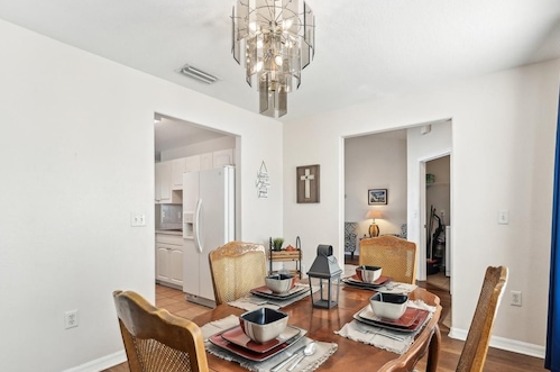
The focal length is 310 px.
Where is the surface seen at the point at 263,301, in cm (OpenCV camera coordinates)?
(-8, 59, 155)

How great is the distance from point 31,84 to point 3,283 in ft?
4.30

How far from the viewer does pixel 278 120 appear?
4222 mm

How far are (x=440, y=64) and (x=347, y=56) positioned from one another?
804 mm

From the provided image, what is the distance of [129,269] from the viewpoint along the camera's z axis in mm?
2625

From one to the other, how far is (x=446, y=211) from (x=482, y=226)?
162 inches

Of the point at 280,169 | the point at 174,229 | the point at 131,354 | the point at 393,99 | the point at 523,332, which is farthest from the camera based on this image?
the point at 174,229

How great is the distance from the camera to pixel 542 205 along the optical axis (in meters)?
2.34

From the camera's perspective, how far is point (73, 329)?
2297 mm

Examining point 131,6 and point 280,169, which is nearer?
point 131,6

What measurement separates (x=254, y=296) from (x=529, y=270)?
2.33 m

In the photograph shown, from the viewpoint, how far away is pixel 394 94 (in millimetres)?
3200

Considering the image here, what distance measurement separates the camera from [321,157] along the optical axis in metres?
3.80

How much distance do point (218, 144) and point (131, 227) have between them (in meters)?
2.47

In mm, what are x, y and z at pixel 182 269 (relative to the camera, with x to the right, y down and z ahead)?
(-1381, 1204, 4486)

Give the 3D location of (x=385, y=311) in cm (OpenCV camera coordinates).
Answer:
(42, 51, 118)

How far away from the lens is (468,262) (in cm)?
266

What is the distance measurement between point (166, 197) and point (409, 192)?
4.10 metres

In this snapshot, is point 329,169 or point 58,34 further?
point 329,169

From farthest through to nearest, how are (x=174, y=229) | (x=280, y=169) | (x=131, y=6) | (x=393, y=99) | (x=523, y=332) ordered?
(x=174, y=229)
(x=280, y=169)
(x=393, y=99)
(x=523, y=332)
(x=131, y=6)

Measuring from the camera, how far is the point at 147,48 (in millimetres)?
2462

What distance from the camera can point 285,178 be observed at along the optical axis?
13.6 ft
